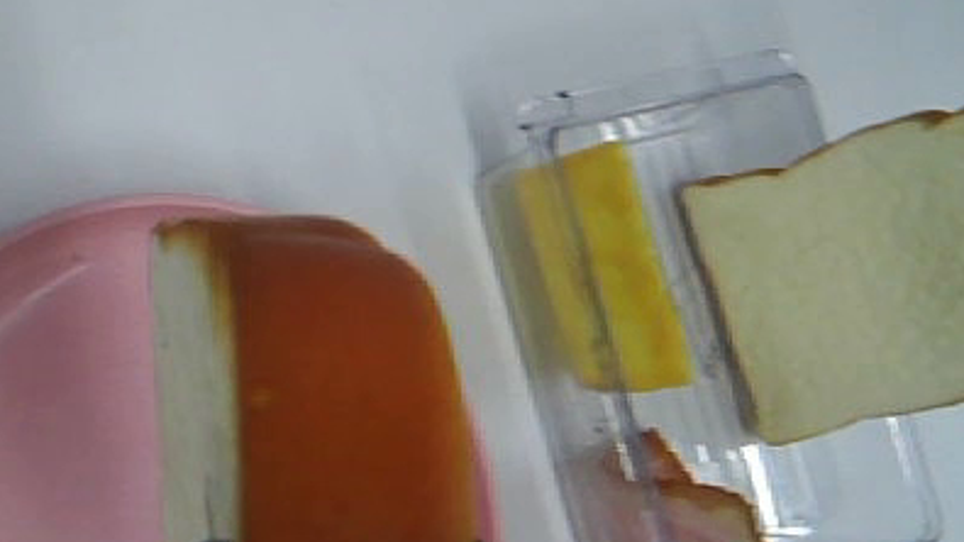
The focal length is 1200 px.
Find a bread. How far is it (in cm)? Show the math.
Location: (923, 264)
Edges: (873, 127), (955, 400)
Span in pixels = sqrt((955 - 873)^2 + (400 - 127)^2) = 285 px
True span: about 9.9 cm
Distance from the camera = focal length * true span / span in pixels = 1200 * 9.9 / 285 = 41.7 cm
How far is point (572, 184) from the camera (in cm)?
39.1
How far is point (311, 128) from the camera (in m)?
0.411
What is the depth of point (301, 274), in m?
0.097
